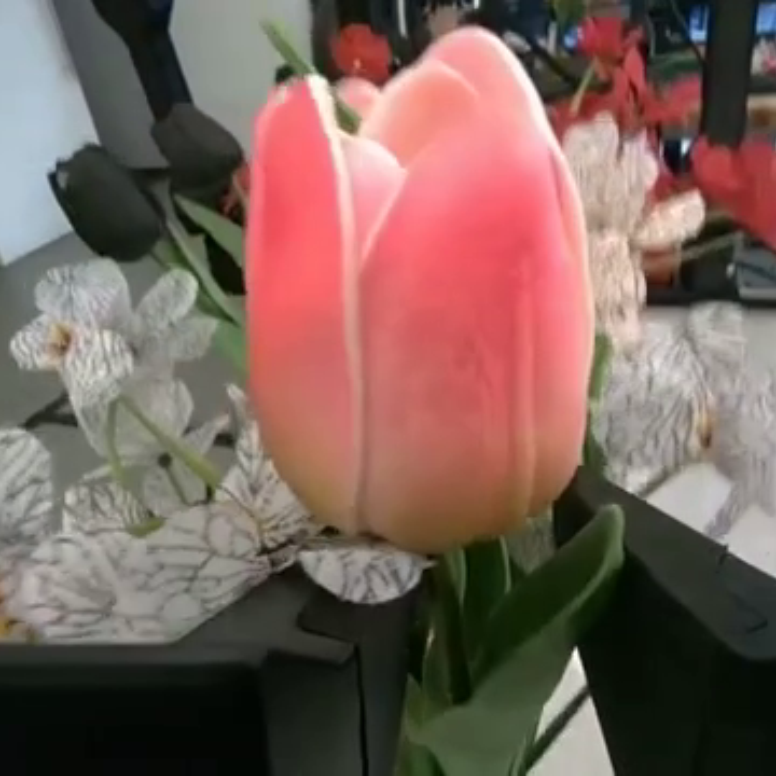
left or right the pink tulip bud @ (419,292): Left.
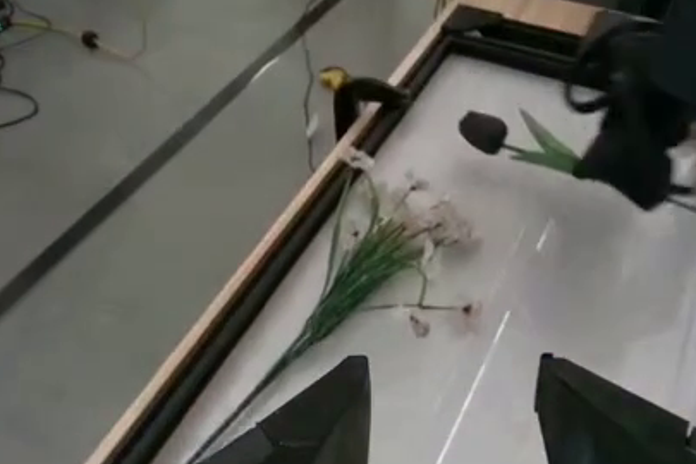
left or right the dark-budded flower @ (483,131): Right.
